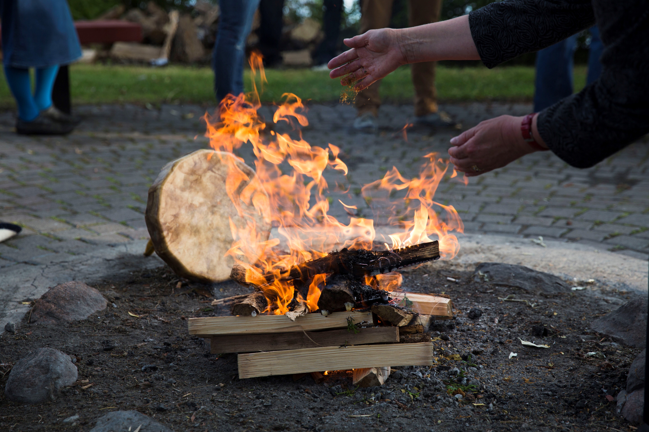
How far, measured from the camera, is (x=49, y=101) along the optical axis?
6719 millimetres

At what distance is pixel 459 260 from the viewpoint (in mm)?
3541

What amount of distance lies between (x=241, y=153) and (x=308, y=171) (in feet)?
11.8

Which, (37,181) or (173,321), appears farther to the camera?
(37,181)

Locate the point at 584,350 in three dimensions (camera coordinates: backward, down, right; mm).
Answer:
(-2453, 602, 1164)

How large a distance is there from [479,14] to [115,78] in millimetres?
10222

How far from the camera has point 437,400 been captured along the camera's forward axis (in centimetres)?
207

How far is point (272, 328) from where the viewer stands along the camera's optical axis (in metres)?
2.20

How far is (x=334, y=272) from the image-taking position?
2.34 m

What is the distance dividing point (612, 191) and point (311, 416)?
14.3 ft

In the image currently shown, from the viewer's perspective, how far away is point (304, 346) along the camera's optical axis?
223 centimetres

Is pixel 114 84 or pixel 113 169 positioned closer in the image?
pixel 113 169

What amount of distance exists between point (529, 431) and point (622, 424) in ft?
1.09

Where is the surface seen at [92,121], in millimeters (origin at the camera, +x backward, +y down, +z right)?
(-7641, -1324, -3233)

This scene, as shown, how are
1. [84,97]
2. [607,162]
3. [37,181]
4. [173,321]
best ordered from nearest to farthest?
[173,321] < [37,181] < [607,162] < [84,97]

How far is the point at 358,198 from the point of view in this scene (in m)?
4.90

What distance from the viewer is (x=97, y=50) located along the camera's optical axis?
45.9 feet

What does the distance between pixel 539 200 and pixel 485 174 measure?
937 millimetres

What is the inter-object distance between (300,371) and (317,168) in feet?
3.69

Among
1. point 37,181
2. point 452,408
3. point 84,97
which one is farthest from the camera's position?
point 84,97

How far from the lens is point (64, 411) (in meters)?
1.94

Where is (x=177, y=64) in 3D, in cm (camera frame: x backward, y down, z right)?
(-1380, -382, -369)

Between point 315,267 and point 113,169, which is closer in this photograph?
point 315,267
